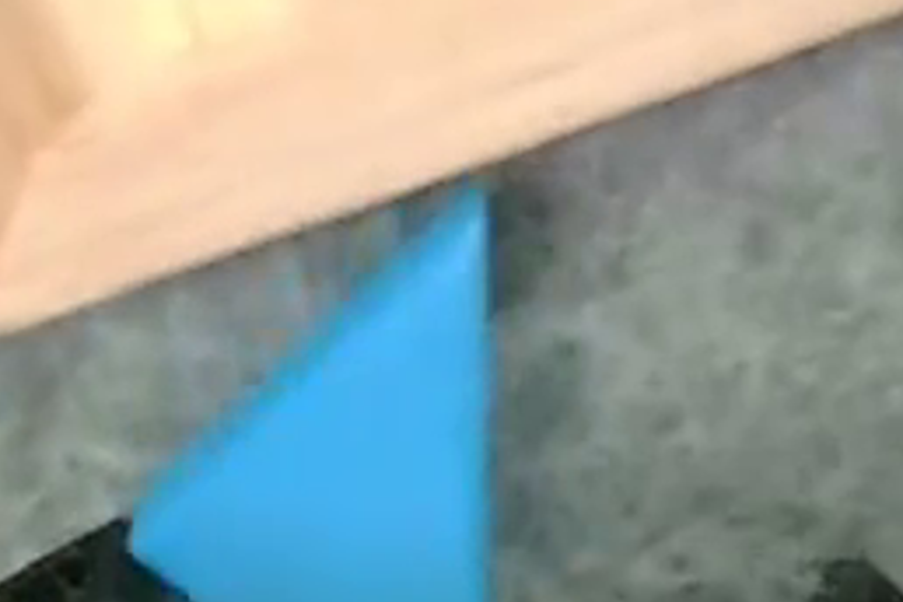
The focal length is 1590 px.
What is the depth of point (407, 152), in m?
0.098
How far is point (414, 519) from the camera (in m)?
0.115
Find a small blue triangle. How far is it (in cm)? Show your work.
Pixel: (351, 505)
Edges: (141, 502), (487, 500)
Span in pixels = sqrt((487 - 141)**2 + (502 - 500)**2) = 346 px
Actual span ~ 2.6 cm
Depth = focal length * actual span / span in pixels = 1590 * 2.6 / 346 = 11.9 cm
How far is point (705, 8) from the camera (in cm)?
9.6
